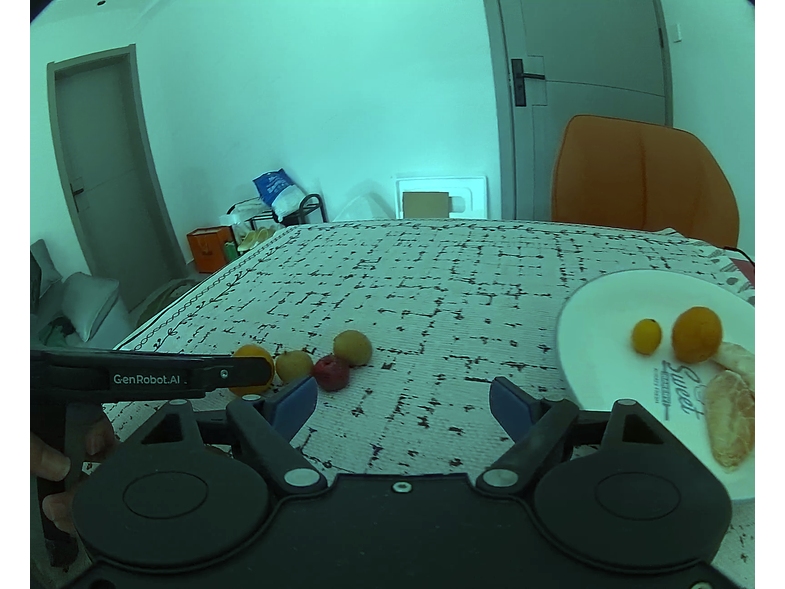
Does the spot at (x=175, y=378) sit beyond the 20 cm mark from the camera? No.
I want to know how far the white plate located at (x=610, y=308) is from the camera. 21.5 cm.
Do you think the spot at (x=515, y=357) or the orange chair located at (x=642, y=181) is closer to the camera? The spot at (x=515, y=357).
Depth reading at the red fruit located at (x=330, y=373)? 21.5 cm.
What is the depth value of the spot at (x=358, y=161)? 171.3 cm.
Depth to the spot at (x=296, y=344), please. 26.2 cm.
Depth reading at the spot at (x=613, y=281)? 22.3 cm.
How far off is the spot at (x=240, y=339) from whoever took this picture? 27.5 cm.
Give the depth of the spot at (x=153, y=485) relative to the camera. 4.3 cm.
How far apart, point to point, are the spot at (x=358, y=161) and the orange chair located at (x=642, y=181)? 145.9 cm.
